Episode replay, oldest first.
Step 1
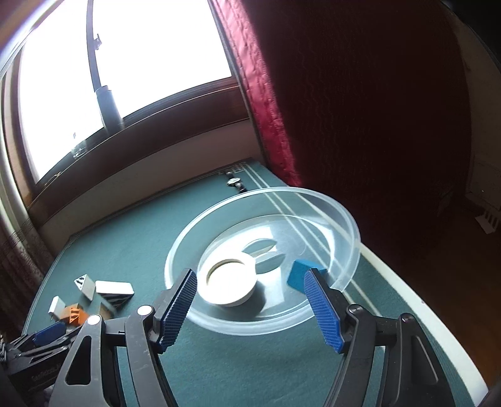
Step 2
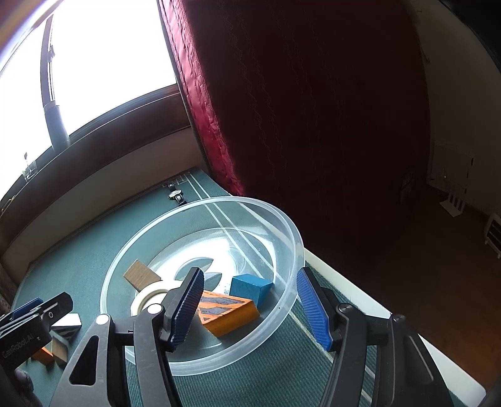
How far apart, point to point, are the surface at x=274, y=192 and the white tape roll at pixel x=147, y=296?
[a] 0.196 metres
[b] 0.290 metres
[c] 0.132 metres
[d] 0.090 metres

[b] 0.290 metres

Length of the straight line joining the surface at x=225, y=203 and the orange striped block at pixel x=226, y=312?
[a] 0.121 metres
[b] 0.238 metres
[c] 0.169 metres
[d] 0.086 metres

[c] 0.169 metres

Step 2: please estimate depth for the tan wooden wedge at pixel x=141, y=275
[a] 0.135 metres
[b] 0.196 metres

[b] 0.196 metres

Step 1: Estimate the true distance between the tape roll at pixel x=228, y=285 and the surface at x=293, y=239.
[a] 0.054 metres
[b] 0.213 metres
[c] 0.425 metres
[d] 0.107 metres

[d] 0.107 metres

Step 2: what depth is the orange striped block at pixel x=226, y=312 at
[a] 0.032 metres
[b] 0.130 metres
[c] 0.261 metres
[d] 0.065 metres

[b] 0.130 metres

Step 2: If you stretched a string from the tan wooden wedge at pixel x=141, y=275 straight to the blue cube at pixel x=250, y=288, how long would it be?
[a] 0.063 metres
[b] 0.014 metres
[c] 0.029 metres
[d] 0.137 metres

[d] 0.137 metres

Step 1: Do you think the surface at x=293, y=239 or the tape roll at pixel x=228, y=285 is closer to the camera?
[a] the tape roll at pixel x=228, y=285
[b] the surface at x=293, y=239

[a] the tape roll at pixel x=228, y=285

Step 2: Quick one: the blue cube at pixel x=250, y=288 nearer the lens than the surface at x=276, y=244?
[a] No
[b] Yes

[b] Yes

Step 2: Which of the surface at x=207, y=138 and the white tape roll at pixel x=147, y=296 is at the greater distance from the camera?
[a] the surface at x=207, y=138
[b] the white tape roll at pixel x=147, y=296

[a] the surface at x=207, y=138

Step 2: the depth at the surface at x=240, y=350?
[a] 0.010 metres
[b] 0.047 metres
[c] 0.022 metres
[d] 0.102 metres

[d] 0.102 metres

